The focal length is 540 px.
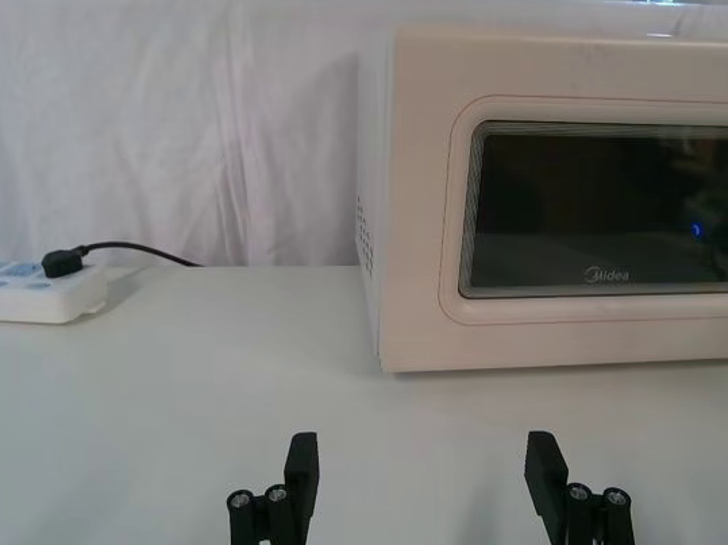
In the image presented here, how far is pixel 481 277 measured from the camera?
14.68 inches

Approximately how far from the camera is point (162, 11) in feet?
1.922

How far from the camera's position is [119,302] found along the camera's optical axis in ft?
1.753

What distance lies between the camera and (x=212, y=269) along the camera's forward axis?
61.7 cm

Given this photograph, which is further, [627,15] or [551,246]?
[627,15]

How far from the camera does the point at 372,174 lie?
0.416 meters

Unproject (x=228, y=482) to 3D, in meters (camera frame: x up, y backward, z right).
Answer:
(-0.121, -0.312, -0.077)

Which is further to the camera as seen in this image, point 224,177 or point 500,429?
point 224,177

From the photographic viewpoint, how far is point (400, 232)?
0.349 metres

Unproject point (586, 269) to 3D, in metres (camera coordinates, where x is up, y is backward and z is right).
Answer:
(0.002, -0.380, 0.161)

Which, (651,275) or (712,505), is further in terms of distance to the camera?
(651,275)

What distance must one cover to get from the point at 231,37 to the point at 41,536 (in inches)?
19.99

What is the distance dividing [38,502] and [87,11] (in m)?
0.510

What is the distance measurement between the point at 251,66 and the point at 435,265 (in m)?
0.379

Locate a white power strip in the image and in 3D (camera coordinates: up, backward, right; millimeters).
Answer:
(23,290), at (-16, -481, -297)

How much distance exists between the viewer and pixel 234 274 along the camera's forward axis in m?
0.605

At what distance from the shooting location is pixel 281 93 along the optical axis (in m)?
0.620

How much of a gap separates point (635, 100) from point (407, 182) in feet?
0.501

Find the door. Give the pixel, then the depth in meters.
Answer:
(616, 313), 0.390 meters
